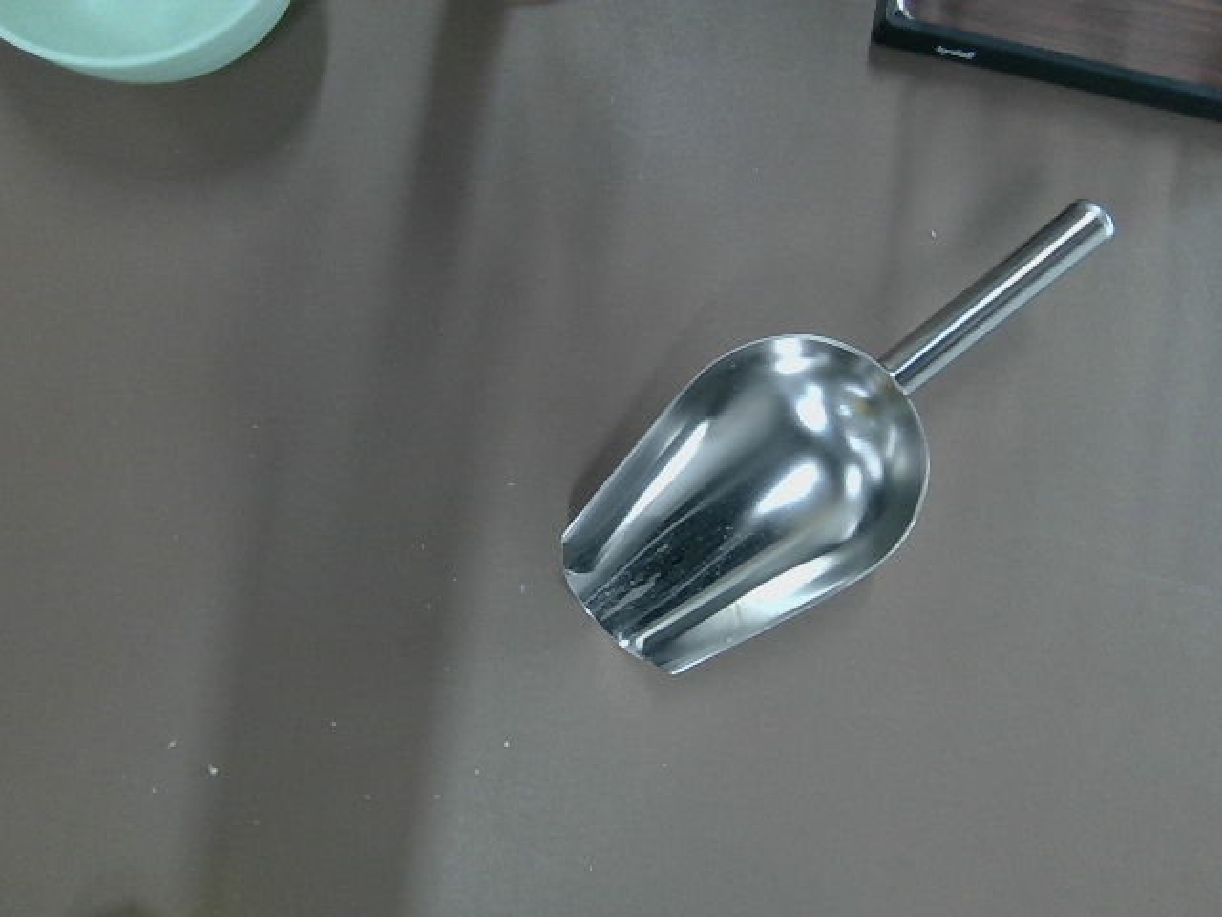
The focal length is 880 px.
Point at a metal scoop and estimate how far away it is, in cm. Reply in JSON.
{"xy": [762, 497], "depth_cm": 33.8}
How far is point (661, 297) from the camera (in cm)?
36.2
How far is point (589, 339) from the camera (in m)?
0.361
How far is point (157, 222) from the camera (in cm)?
35.5
